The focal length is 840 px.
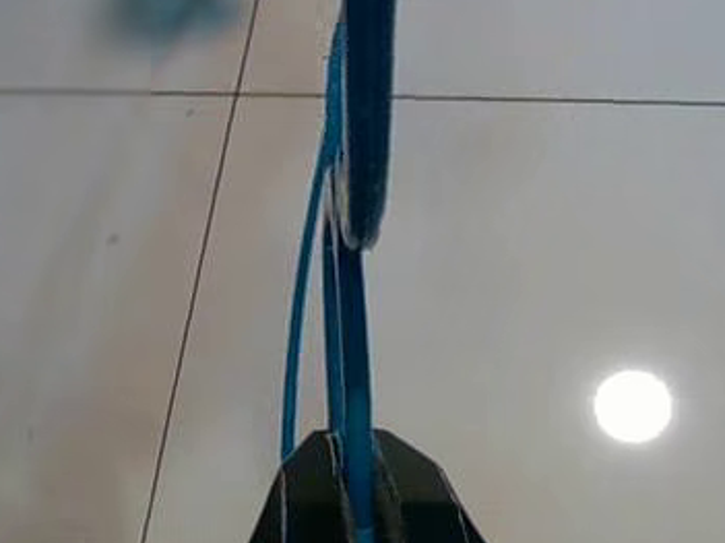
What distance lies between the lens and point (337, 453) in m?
0.089

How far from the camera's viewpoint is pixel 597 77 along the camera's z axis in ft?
2.756

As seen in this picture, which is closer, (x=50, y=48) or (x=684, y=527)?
(x=684, y=527)

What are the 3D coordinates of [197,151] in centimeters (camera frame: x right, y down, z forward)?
(-17.8, -12.7, 88.7)

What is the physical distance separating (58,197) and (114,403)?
247 millimetres

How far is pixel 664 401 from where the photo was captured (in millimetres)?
726

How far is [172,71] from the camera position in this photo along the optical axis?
36.34 inches

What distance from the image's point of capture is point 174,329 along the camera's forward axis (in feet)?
2.723

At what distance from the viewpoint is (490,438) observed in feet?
2.426

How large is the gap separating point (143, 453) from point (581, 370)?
42.0 centimetres

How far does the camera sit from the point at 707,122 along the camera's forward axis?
804 millimetres

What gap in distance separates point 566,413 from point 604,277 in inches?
5.08

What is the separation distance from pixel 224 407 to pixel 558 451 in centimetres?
31.2

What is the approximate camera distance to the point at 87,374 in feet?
2.726

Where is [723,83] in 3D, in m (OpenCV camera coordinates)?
(0.328, -0.170, 0.814)

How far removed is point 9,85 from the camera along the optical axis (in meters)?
0.961

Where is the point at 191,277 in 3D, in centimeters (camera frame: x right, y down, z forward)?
(-17.8, 0.6, 84.4)

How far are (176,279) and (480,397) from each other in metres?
0.328

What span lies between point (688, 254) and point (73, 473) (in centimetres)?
61.7

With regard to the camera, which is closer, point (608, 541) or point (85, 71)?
point (608, 541)
